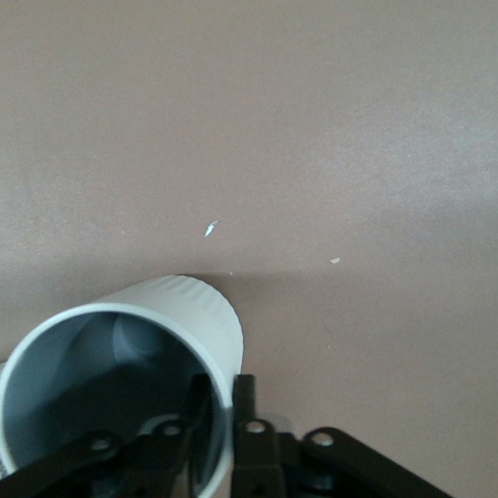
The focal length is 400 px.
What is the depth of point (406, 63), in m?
0.208
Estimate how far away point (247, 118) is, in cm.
21.5
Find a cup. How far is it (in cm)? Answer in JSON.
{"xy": [112, 363], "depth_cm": 20.7}
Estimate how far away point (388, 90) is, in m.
0.209
